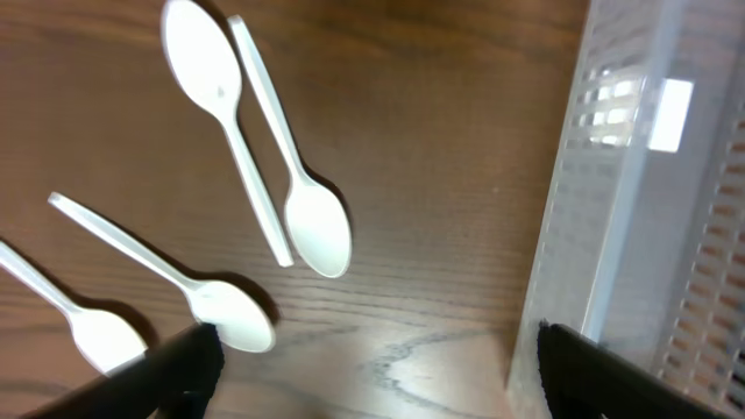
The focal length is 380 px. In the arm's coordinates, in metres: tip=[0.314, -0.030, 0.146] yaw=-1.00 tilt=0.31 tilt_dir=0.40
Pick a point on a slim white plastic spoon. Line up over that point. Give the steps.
Slim white plastic spoon: pixel (317, 220)
Where the gripper would land: (360, 225)
Error right in the picture ≈ -0.028 m
Error up in the picture ≈ 0.005 m
Picture right, in the arm's axes = (cos(yaw), sin(yaw)) = (cos(-1.00), sin(-1.00)) = (0.540, -0.841)
Picture up, in the arm's axes = (-sin(yaw), cos(yaw)) = (0.841, 0.540)
Move = error right * picture right + error up * picture up = -0.028 * (0.540, -0.841) + 0.005 * (0.841, 0.540) = (-0.011, 0.026) m
New position = tip + move = (0.314, -0.030) + (-0.011, 0.026) = (0.303, -0.004) m
Distance to move = sqrt((-0.011)^2 + 0.026^2) = 0.028 m
Already lined up (within 0.02 m)? 0.028 >= 0.02, so no
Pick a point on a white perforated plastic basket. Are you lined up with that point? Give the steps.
White perforated plastic basket: pixel (637, 275)
Where the gripper would land: (360, 225)
Error right in the picture ≈ 0.195 m
Error up in the picture ≈ -0.035 m
Picture right, in the arm's axes = (cos(yaw), sin(yaw)) = (cos(-1.00), sin(-1.00)) = (0.540, -0.841)
Picture up, in the arm's axes = (-sin(yaw), cos(yaw)) = (0.841, 0.540)
Move = error right * picture right + error up * picture up = 0.195 * (0.540, -0.841) + (-0.035) * (0.841, 0.540) = (0.076, -0.183) m
New position = tip + move = (0.314, -0.030) + (0.076, -0.183) = (0.390, -0.213) m
Distance to move = sqrt(0.076^2 + (-0.183)^2) = 0.198 m
Lined up (within 0.02 m)? 0.198 >= 0.02, so no
